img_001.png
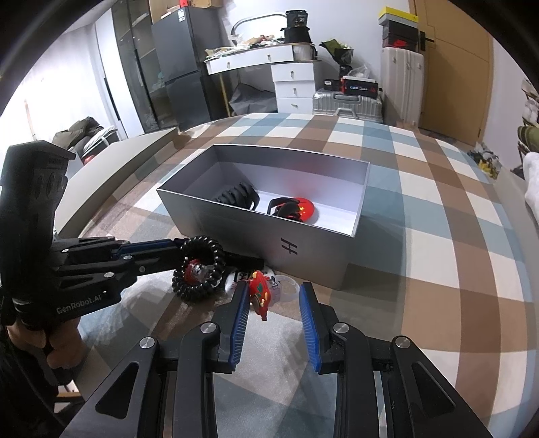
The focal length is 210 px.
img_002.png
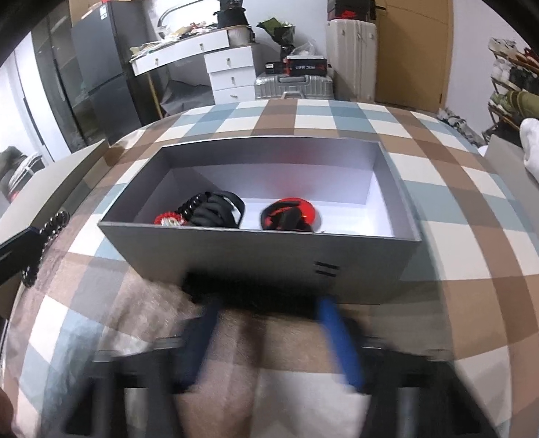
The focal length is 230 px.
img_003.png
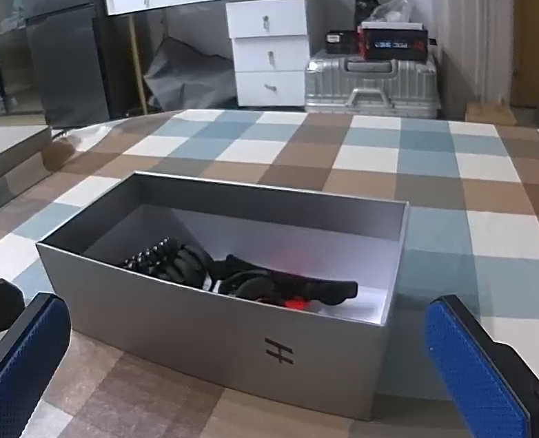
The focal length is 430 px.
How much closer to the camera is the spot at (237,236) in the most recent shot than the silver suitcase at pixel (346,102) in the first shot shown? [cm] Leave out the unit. 81.9
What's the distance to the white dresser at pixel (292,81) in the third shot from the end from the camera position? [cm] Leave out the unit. 128.5
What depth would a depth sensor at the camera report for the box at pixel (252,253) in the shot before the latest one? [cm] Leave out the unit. 10.8
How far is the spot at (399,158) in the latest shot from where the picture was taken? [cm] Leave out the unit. 41.8
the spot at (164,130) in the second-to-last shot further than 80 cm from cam no
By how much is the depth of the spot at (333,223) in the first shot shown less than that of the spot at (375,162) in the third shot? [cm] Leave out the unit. 21.2
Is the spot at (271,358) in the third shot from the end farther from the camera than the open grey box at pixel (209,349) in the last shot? no
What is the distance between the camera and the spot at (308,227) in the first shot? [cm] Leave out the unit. 12.3
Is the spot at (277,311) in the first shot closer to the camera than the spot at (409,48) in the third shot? yes
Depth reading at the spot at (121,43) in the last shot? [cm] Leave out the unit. 192.4
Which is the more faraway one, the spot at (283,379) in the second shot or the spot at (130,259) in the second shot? spot at (130,259) in the second shot
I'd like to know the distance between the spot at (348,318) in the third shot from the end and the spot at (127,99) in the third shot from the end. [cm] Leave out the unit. 318.6
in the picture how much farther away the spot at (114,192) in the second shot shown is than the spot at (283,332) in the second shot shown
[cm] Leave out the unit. 13.9
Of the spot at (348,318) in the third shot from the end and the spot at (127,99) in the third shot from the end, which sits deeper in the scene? spot at (127,99) in the third shot from the end
